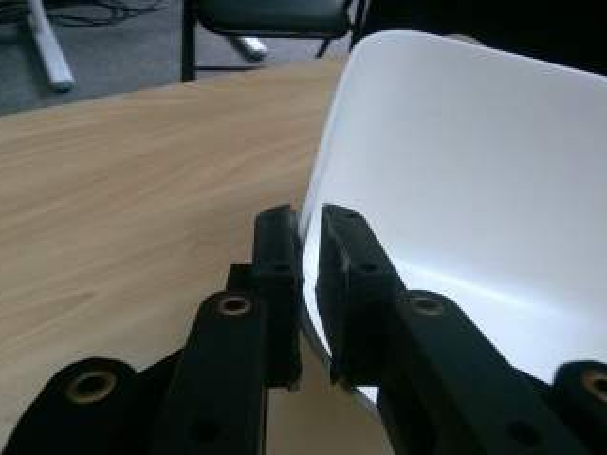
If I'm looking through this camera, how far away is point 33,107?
122.5 cm
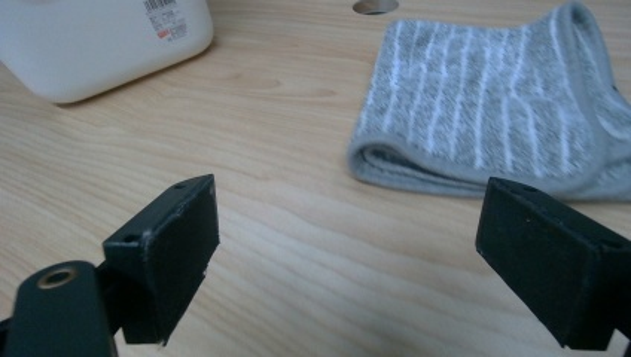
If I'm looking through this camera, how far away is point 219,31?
35.5 cm
